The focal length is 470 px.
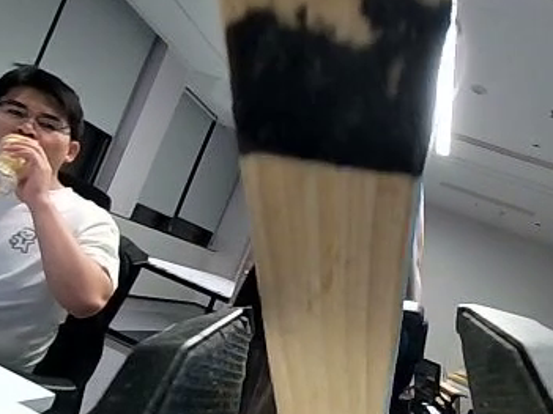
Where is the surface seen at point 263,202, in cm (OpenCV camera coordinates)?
(-0.2, -0.1, 7.9)

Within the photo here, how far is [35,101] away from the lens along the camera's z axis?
3.864 feet

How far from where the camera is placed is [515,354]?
0.209 feet

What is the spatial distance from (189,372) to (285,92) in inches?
1.66

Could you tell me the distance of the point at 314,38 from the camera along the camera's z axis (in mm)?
65

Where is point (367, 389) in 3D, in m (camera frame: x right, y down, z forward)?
(0.019, 0.039, 0.096)

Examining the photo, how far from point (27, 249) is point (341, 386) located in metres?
1.184

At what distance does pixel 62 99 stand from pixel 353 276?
125.3 cm

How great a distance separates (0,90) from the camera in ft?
3.899

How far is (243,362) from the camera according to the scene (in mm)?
97

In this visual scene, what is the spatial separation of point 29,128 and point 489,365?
4.080 feet

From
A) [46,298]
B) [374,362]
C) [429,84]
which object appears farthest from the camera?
[46,298]

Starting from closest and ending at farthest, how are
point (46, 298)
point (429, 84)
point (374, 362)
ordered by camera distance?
point (429, 84)
point (374, 362)
point (46, 298)

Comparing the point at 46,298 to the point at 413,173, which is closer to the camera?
the point at 413,173

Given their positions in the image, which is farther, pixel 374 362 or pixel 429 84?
pixel 374 362

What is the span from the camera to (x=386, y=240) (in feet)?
0.245

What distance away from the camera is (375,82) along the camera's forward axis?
0.065 m

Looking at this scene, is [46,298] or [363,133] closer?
[363,133]

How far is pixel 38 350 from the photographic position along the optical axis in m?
1.177

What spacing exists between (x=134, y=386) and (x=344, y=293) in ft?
0.122

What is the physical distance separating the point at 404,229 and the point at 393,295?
0.045 ft

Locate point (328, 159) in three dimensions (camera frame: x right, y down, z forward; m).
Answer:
(0.008, -0.007, 0.071)

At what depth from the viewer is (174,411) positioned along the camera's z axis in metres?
0.064
